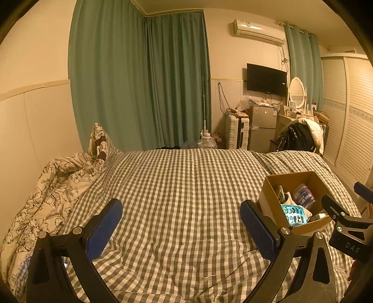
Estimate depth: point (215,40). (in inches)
62.8 inches
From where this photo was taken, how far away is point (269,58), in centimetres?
153.1 centimetres
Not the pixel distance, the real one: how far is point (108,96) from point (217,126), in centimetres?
169.2 centimetres
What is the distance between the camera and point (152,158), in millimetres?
700 millimetres
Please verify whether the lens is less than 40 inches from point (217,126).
No
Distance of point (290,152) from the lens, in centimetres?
63.8 centimetres
